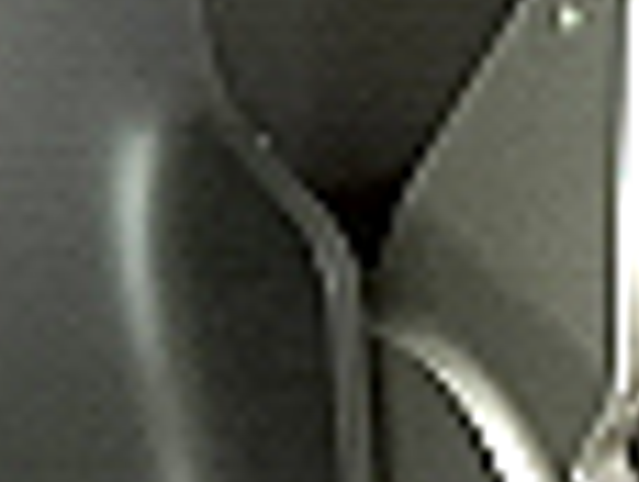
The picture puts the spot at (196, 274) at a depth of 258 millimetres.
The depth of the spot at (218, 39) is 313 millimetres.
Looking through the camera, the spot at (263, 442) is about 258 millimetres away.
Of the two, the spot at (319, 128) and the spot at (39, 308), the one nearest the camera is the spot at (39, 308).
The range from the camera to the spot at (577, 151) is 217 millimetres.
